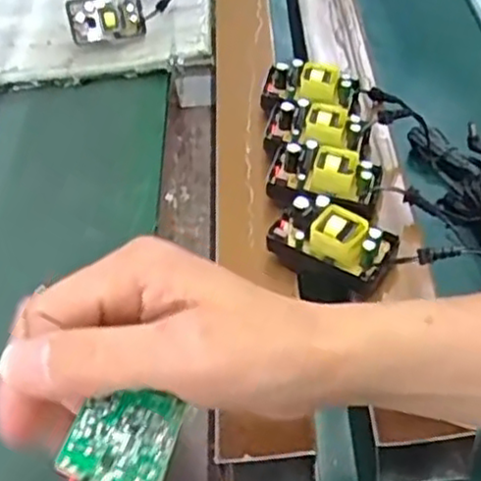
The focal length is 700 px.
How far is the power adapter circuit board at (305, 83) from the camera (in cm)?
50.8
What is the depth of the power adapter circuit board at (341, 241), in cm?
40.5
